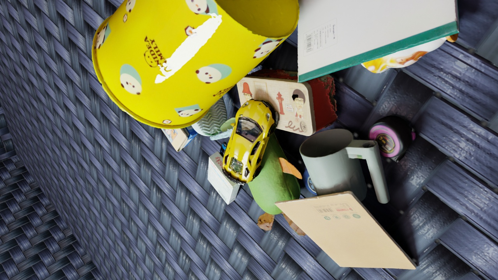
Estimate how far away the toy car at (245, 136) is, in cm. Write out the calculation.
Edge pixels: (259, 100), (230, 179)
Actual size: about 14.1 cm
Size in the image = sqrt((259 - 230)^2 + (179 - 100)^2) = 84 px
Focal length: about 360 px
Depth = focal length * actual size / size in the image = 360 * 14.1 / 84 = 60.4 cm
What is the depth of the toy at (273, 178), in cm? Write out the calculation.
Edge pixels: (273, 133), (304, 235)
Actual size: about 20.3 cm
Size in the image = sqrt((304 - 273)^2 + (235 - 133)^2) = 107 px
Depth = focal length * actual size / size in the image = 360 * 20.3 / 107 = 68.3 cm
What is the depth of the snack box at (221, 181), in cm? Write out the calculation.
Edge pixels: (208, 158), (235, 199)
Actual size: about 11.2 cm
Size in the image = sqrt((235 - 208)^2 + (199 - 158)^2) = 49 px
Depth = focal length * actual size / size in the image = 360 * 11.2 / 49 = 82.3 cm
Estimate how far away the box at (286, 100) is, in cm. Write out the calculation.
Edge pixels: (238, 97), (336, 107)
Actual size: about 16.3 cm
Size in the image = sqrt((336 - 238)^2 + (107 - 97)^2) = 99 px
Depth = focal length * actual size / size in the image = 360 * 16.3 / 99 = 59.3 cm
